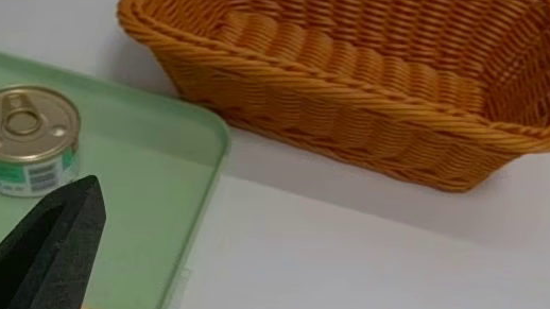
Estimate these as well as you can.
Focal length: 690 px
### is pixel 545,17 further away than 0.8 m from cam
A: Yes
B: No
B

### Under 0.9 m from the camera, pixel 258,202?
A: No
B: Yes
B

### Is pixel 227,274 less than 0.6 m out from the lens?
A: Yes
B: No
A

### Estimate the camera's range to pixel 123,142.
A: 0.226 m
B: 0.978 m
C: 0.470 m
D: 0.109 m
C

